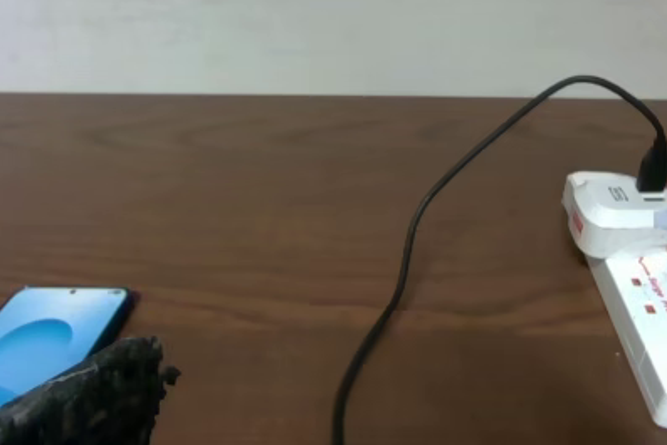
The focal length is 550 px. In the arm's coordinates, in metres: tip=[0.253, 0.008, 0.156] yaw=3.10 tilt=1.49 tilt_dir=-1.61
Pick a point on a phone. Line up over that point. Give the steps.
Phone: pixel (52, 324)
Spot straight below the gripper: below the image
Offset right in the image ≈ -0.207 m
Offset up in the image ≈ 0.164 m
Image right, in the arm's axes = (cos(yaw), sin(yaw)) = (cos(3.10), sin(3.10)) = (-0.999, 0.042)
Image up, in the arm's axes = (-sin(yaw), cos(yaw)) = (-0.042, -0.999)
Move = offset right · image right + offset up · image up = -0.207 · (-0.999, 0.042) + 0.164 · (-0.042, -0.999) = (0.200, -0.173) m
New position = tip + move = (0.253, 0.008) + (0.200, -0.173) = (0.453, -0.165) m
Distance to move = √(0.200² + (-0.173)²) = 0.264 m
Lined up before the move (within 0.02 m)? 0.264 ≥ 0.02, so no
